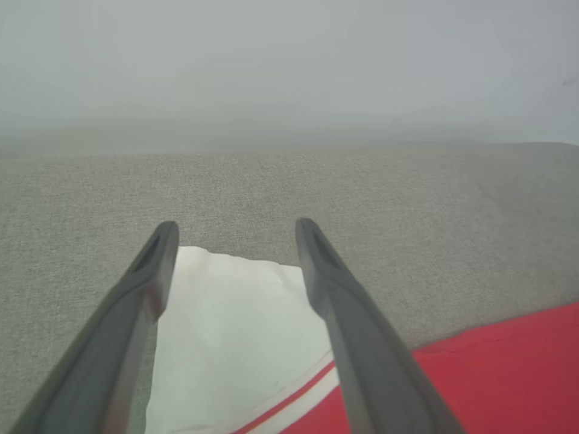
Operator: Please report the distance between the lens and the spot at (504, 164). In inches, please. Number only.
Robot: 16.0
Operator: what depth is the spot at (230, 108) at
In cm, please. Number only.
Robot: 42.5
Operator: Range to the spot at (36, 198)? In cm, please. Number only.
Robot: 22.4
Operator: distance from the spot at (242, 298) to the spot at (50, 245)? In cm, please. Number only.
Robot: 15.3
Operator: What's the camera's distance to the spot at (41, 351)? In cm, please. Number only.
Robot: 16.4
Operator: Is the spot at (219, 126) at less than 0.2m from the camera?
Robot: No.
